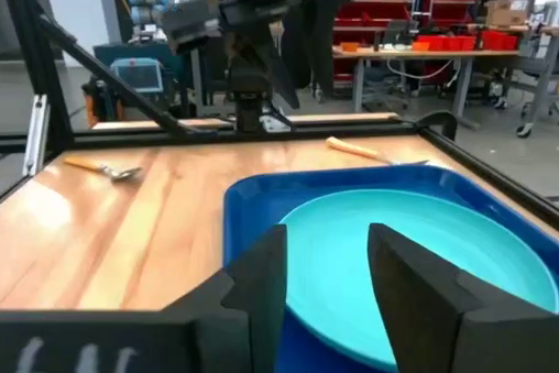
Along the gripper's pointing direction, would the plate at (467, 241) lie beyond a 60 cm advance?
no
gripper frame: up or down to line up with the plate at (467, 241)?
down
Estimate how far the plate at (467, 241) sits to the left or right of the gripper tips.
right by 176 mm
